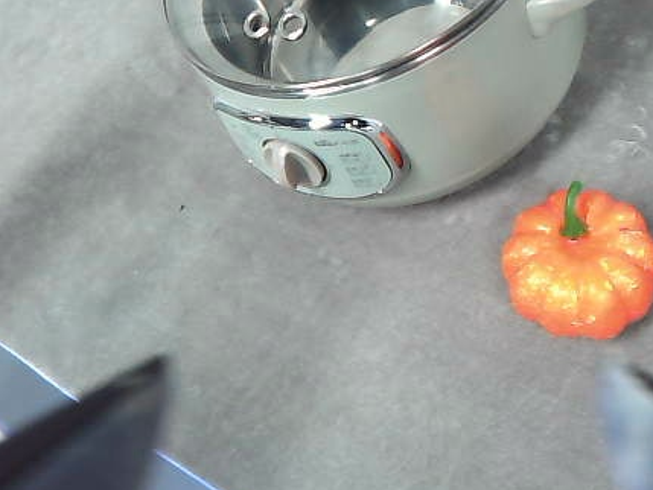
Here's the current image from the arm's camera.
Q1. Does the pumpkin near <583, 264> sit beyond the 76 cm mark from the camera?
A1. No

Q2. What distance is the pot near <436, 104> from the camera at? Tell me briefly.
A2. Maybe 35.7 cm.

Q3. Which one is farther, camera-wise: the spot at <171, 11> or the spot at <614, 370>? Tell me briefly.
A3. Probably the spot at <171, 11>.

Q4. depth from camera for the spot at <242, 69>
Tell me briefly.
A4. I'd say 47.2 cm.

